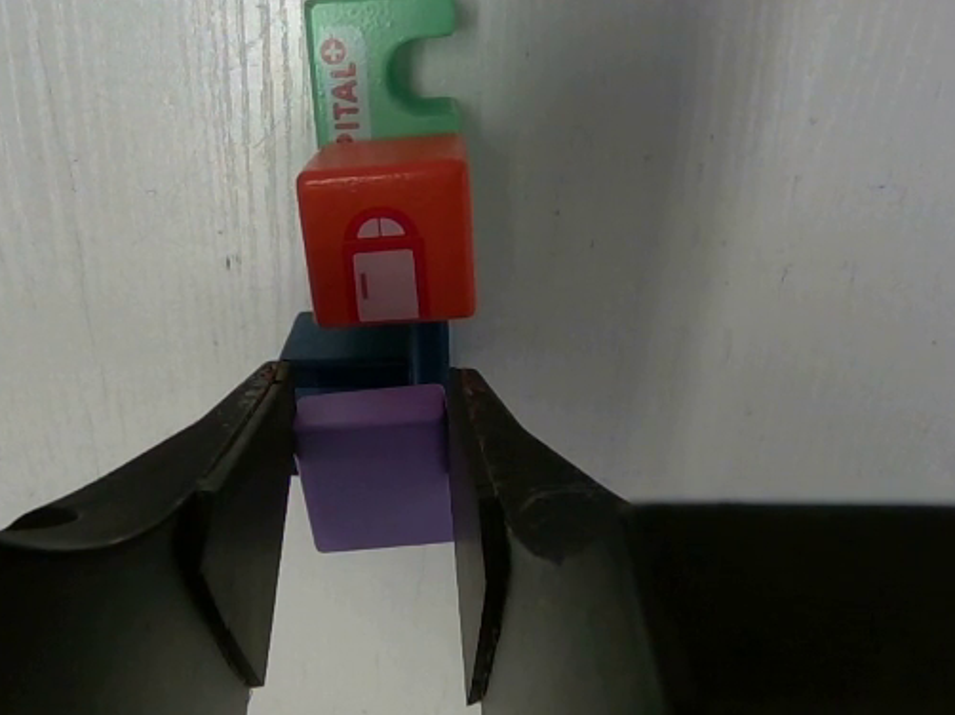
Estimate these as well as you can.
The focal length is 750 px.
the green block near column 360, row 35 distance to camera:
14.8 centimetres
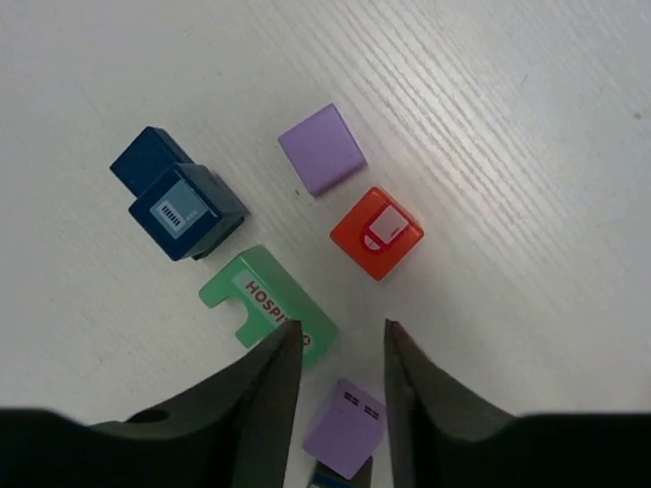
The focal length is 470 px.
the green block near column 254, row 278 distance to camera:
20.9 centimetres
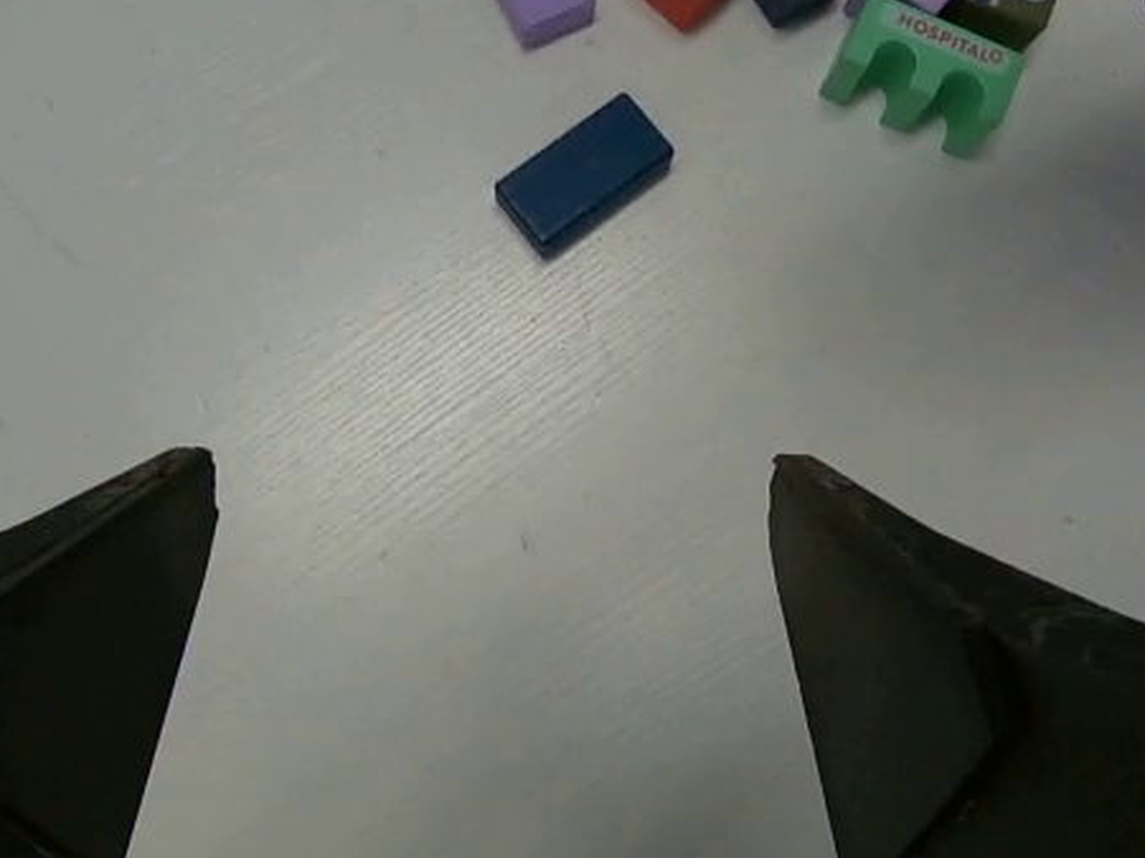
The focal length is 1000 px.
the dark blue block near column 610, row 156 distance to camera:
35.4 centimetres
